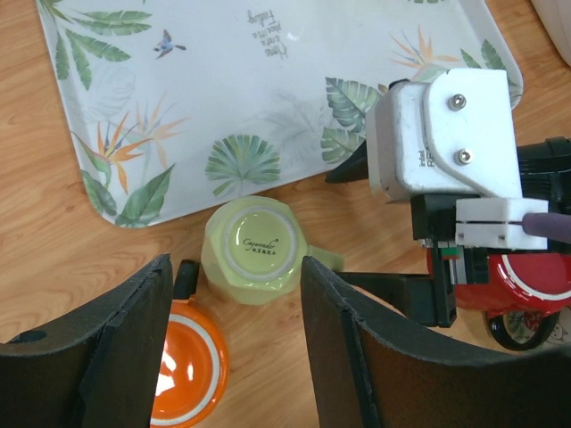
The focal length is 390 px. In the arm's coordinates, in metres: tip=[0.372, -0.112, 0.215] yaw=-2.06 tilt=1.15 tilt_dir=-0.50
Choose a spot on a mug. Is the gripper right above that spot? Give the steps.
Mug: at (256, 249)
Spot straight below the gripper: (230, 284)
Error right in the image ≈ 0.016 m
Error up in the image ≈ 0.022 m
Image right, in the arm's axes = (cos(yaw), sin(yaw)) = (cos(-2.06), sin(-2.06)) = (-0.470, -0.883)
Image up, in the arm's axes = (-sin(yaw), cos(yaw)) = (0.883, -0.470)
Move = error right * image right + error up * image up = 0.016 * (-0.470, -0.883) + 0.022 * (0.883, -0.470) = (0.012, -0.024) m
Goal = tip + move = (0.372, -0.112) + (0.012, -0.024) = (0.384, -0.136) m
Distance to move = sqrt(0.012^2 + (-0.024)^2) = 0.027 m
Lined up (within 0.02 m)? 0.027 >= 0.02, so no
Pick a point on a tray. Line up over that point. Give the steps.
Tray: at (219, 93)
Spot straight below the gripper: (230, 284)
Error right in the image ≈ -0.012 m
Error up in the image ≈ 0.194 m
Image right, in the arm's axes = (cos(yaw), sin(yaw)) = (cos(-2.06), sin(-2.06)) = (-0.470, -0.883)
Image up, in the arm's axes = (-sin(yaw), cos(yaw)) = (0.883, -0.470)
Move = error right * image right + error up * image up = -0.012 * (-0.470, -0.883) + 0.194 * (0.883, -0.470) = (0.177, -0.081) m
Goal = tip + move = (0.372, -0.112) + (0.177, -0.081) = (0.549, -0.193) m
Distance to move = sqrt(0.177^2 + (-0.081)^2) = 0.195 m
Lined up before the move (within 0.02 m)? 0.195 >= 0.02, so no
